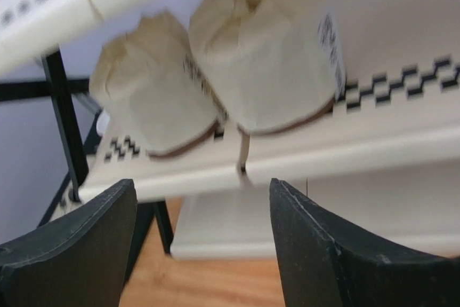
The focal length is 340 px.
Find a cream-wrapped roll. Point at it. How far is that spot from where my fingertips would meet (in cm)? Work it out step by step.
Where the fingertips would meet: pixel (200, 185), depth ≈ 14.9 cm
Cream-wrapped roll: pixel (144, 86), depth ≈ 30.8 cm
Forward = object depth - fingertip depth = 30.8 - 14.9 = 15.9 cm
Right of the fingertips ≈ -5.1 cm
Down from the fingertips ≈ -7.0 cm
Straight-line distance = √(forward² + right² + down²) = √(15.9² + (-5.1)² + (-7.0)²) = 18.1 cm
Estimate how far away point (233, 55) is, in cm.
26.1
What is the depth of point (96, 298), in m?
0.097
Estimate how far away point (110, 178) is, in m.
0.430
